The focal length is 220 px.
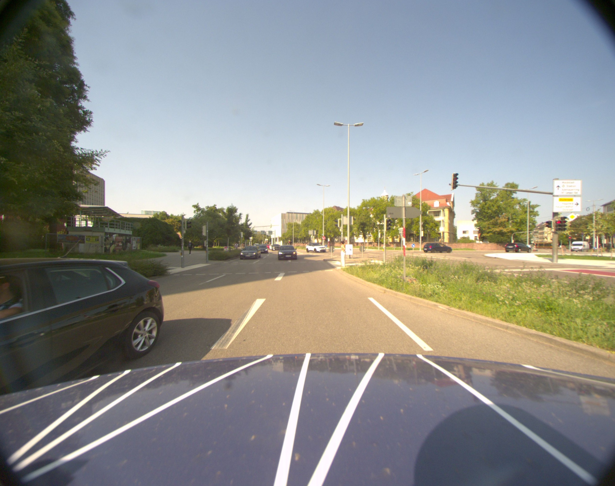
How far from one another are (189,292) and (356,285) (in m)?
6.20

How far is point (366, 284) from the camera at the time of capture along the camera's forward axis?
25.6 ft

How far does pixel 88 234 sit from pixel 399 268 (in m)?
25.2

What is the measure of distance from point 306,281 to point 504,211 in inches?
3987

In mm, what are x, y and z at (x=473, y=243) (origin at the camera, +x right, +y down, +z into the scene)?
(50156, -524, 65676)

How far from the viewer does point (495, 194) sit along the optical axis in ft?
230

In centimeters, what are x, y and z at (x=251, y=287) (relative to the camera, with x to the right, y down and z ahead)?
(-221, 163, 838)

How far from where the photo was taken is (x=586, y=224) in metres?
28.1

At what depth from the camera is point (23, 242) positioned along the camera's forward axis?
22.1 metres

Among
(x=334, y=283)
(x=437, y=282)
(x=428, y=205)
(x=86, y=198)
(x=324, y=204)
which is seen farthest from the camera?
(x=428, y=205)

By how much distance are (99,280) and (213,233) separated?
135 feet

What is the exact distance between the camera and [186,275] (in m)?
12.2

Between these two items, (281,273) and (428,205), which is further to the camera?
(428,205)

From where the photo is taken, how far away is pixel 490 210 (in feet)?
225

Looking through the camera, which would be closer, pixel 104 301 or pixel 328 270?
pixel 104 301

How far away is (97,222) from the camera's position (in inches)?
744

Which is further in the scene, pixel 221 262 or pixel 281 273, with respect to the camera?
pixel 221 262

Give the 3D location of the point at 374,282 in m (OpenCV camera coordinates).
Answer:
(2.28, 1.29, 7.50)

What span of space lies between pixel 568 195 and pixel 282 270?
21.3 meters

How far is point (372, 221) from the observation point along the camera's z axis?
75.8 metres

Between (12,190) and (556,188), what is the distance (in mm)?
27846

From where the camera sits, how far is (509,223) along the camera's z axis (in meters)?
77.3

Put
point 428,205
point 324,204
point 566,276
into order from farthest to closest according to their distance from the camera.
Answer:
1. point 428,205
2. point 324,204
3. point 566,276
